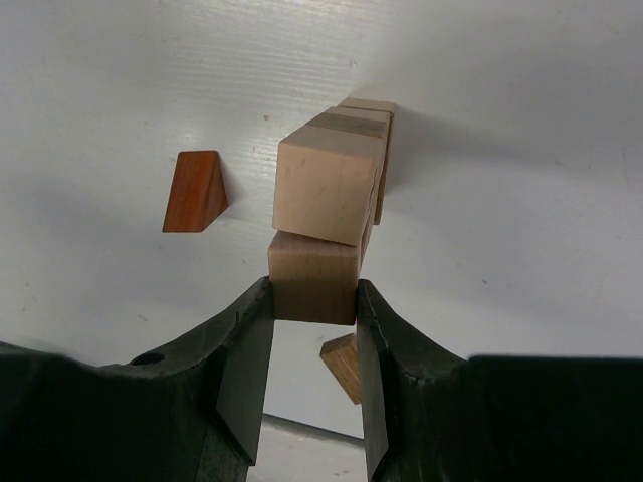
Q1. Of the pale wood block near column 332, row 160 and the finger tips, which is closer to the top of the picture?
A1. the pale wood block near column 332, row 160

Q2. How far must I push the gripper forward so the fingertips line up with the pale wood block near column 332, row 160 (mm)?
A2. 12

